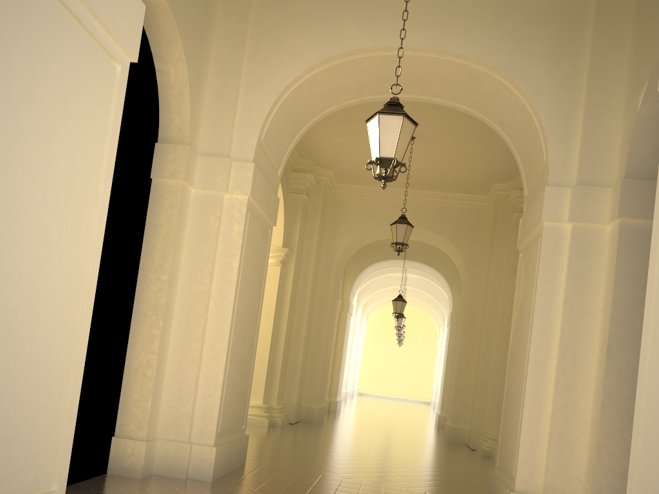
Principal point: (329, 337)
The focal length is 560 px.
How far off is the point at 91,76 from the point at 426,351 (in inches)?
1530

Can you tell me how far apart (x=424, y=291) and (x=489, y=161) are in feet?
53.1

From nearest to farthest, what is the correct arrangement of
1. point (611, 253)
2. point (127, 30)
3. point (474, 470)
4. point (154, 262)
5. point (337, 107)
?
point (127, 30)
point (611, 253)
point (154, 262)
point (337, 107)
point (474, 470)

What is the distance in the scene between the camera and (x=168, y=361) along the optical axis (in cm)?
698

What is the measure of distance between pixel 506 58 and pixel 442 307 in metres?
22.1

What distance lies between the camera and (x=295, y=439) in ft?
38.3

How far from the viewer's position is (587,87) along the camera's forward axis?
6.55 meters

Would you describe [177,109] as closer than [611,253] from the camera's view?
No

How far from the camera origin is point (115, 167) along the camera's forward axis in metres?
6.02

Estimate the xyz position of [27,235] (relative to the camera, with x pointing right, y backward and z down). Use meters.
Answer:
(-1.71, -3.20, -0.58)

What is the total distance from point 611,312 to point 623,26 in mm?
3404

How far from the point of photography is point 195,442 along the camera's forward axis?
6.97m

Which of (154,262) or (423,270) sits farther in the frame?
(423,270)

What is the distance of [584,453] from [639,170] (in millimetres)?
3162

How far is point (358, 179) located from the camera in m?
15.0

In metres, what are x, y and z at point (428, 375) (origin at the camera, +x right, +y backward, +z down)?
(7.27, -41.23, 2.86)

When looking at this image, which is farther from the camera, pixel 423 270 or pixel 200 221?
pixel 423 270

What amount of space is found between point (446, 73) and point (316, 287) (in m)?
8.56

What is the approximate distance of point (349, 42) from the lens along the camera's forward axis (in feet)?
23.2

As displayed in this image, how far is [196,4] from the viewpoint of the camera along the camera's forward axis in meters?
6.59

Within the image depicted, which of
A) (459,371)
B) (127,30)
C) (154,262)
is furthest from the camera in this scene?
(459,371)

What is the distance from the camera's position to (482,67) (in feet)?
23.0

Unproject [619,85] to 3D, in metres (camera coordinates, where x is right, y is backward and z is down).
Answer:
(3.35, -6.51, -2.90)
